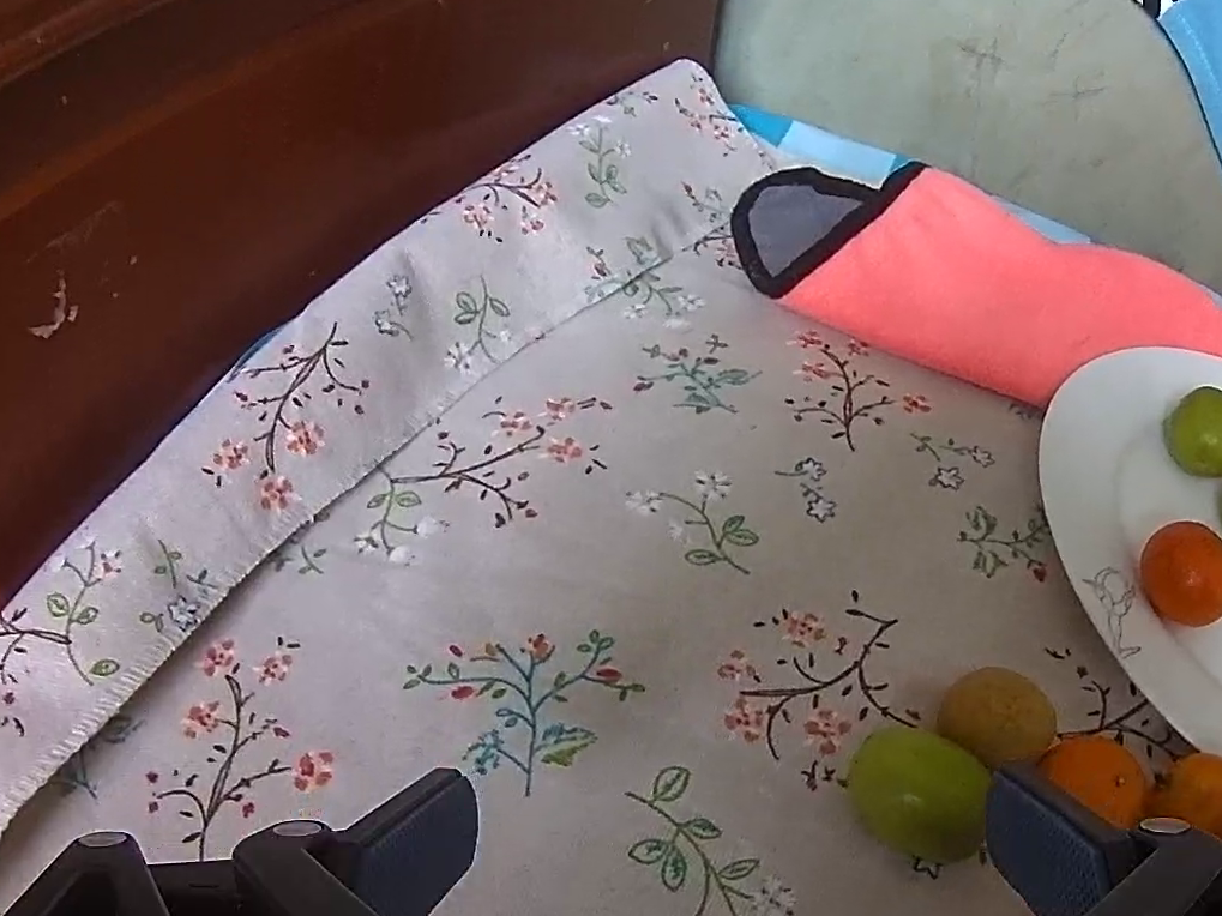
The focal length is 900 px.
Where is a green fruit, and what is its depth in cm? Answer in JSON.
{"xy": [915, 787], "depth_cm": 19.3}
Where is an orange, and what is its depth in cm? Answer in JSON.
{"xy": [1189, 576], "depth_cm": 23.5}
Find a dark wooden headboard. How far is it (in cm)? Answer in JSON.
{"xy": [89, 149], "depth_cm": 15.8}
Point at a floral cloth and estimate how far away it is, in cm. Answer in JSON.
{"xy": [542, 511], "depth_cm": 25.2}
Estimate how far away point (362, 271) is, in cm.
25.9
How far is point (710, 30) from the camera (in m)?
0.41
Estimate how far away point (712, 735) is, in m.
0.22
